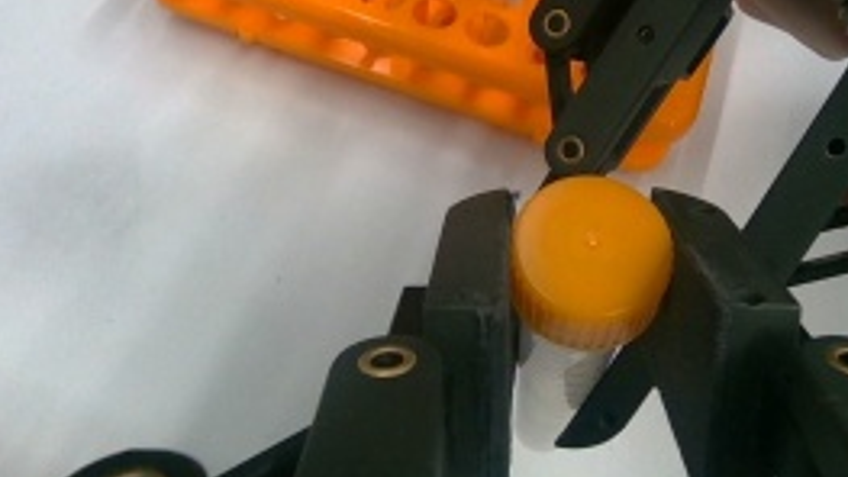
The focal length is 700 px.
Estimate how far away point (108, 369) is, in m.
0.247
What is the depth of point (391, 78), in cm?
29.9
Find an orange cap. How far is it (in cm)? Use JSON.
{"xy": [594, 240], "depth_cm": 8.0}
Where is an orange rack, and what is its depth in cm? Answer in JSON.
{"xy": [388, 17], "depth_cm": 27.4}
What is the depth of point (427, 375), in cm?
7.1
